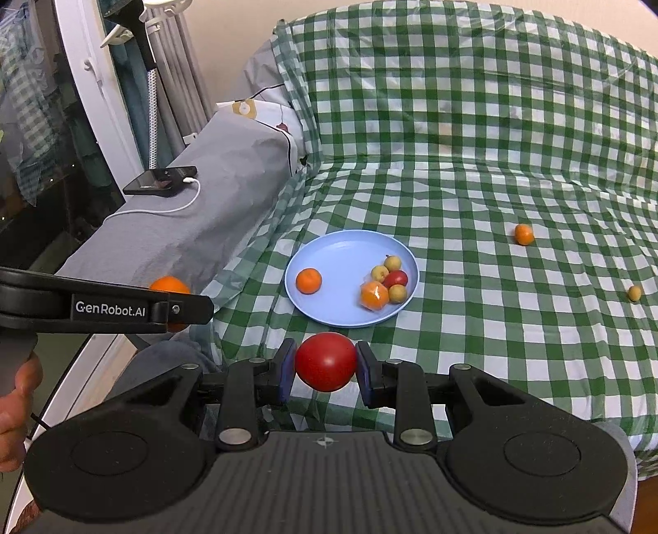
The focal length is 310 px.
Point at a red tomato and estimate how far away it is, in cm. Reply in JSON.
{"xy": [325, 360], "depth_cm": 12.5}
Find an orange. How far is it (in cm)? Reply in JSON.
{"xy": [309, 280], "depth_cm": 44.1}
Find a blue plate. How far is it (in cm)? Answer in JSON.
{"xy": [346, 256], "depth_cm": 49.4}
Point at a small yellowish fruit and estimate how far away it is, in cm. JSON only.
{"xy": [378, 273], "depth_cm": 43.9}
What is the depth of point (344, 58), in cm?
61.2
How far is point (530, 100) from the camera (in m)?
0.518
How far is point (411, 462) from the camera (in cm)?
4.9
